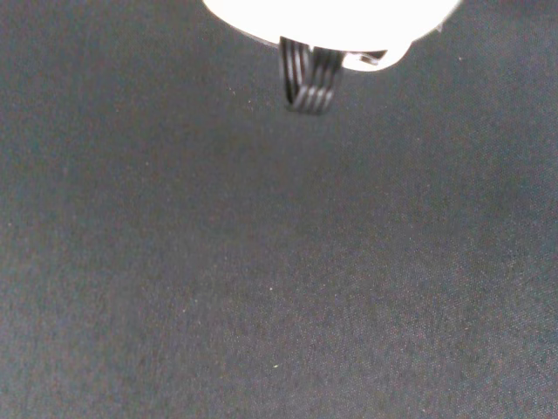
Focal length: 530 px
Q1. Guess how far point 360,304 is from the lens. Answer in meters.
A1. Approx. 0.216 m

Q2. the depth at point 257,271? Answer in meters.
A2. Approx. 0.223 m

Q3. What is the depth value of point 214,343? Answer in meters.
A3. Approx. 0.225 m

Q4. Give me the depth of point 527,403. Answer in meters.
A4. Approx. 0.204 m

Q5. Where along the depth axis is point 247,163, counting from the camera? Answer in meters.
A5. Approx. 0.225 m

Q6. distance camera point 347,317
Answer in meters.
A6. Approx. 0.216 m

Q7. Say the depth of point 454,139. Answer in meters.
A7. Approx. 0.212 m

